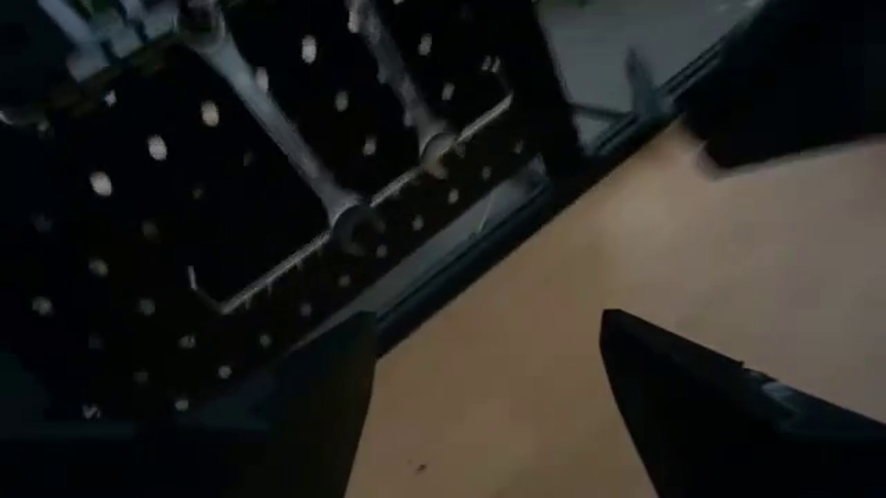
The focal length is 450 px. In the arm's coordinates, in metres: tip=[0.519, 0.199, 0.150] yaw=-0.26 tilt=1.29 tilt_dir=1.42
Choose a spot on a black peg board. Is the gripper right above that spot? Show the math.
Black peg board: pixel (125, 263)
Going straight down, the gripper lands: below the picture
Offset right in the picture ≈ -0.197 m
Offset up in the picture ≈ 0.112 m
Picture right, in the arm's axes = (cos(yaw), sin(yaw)) = (cos(-0.26), sin(-0.26)) = (0.966, -0.257)
Picture up, in the arm's axes = (-sin(yaw), cos(yaw)) = (0.257, 0.966)
Move = offset right × picture right + offset up × picture up = -0.197 × (0.966, -0.257) + 0.112 × (0.257, 0.966) = (-0.162, 0.159) m
Goal = tip + move = (0.519, 0.199) + (-0.162, 0.159) = (0.357, 0.358) m
Distance to move = √((-0.162)² + 0.159²) = 0.227 m
Lined up (within 0.02 m)? 0.227 ≥ 0.02, so no
